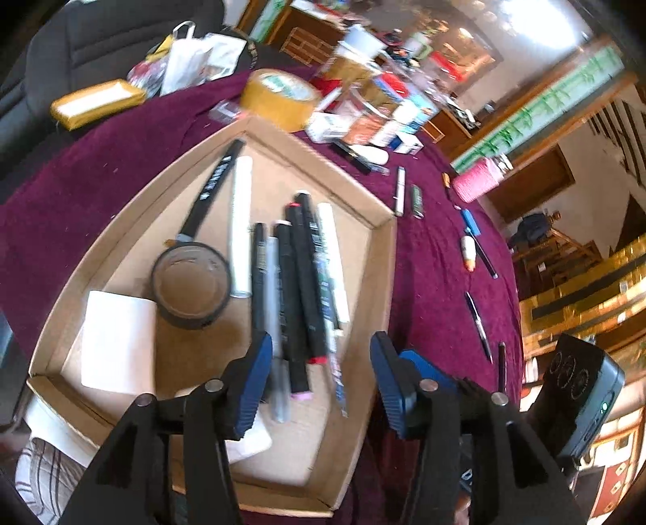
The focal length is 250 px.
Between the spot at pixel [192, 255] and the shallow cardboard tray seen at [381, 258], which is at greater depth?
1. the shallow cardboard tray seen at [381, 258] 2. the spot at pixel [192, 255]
1.

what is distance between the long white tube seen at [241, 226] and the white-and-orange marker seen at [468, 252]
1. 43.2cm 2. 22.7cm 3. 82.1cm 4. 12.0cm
1.

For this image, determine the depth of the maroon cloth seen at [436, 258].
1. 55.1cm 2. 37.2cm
2.

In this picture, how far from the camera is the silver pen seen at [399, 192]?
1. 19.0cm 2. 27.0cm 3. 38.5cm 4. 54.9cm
3.

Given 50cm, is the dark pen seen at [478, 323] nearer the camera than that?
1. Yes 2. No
1.

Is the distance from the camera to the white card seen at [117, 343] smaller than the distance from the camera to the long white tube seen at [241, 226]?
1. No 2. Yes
2.

